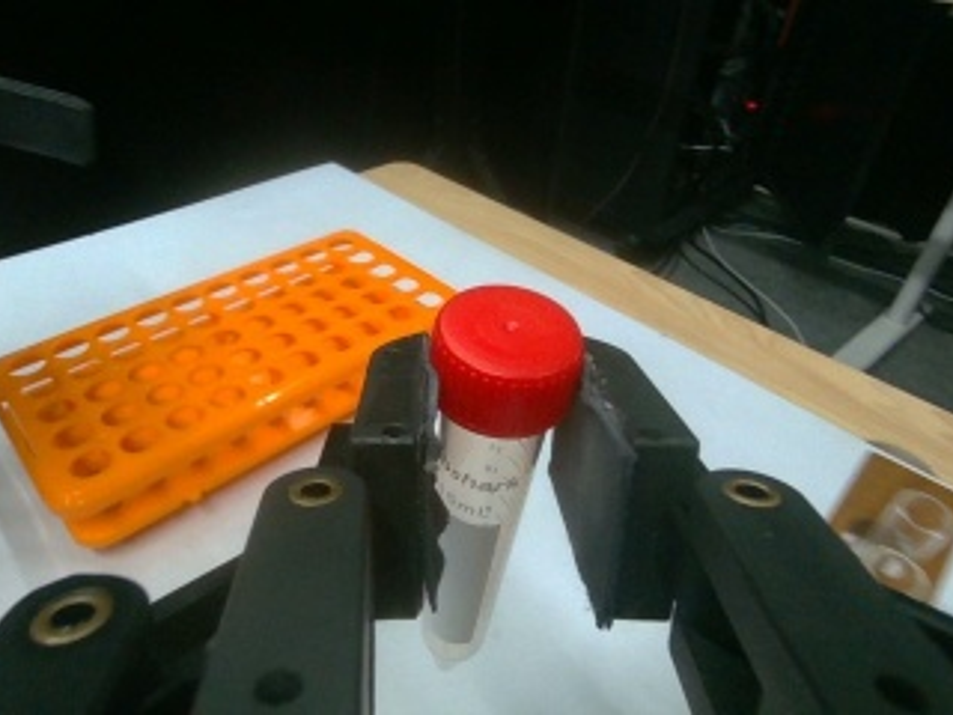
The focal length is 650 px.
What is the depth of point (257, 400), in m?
0.319
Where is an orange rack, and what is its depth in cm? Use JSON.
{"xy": [150, 403], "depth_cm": 31.4}
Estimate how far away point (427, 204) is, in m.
0.647
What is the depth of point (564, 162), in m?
1.594
